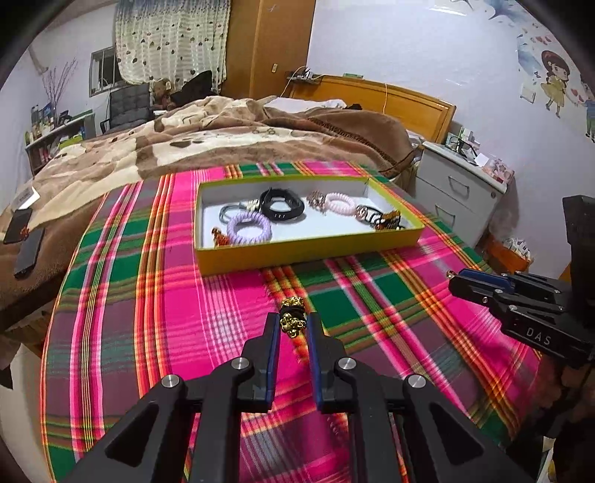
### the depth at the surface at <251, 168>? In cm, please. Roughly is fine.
42 centimetres.

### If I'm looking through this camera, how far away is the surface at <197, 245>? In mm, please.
Looks like 206 millimetres.

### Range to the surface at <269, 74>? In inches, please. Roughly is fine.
Estimated at 60 inches.

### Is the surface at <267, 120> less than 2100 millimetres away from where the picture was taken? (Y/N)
Y

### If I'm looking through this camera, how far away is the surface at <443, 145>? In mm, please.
Approximately 905 millimetres.

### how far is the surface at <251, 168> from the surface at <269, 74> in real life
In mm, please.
Close to 1825 millimetres.

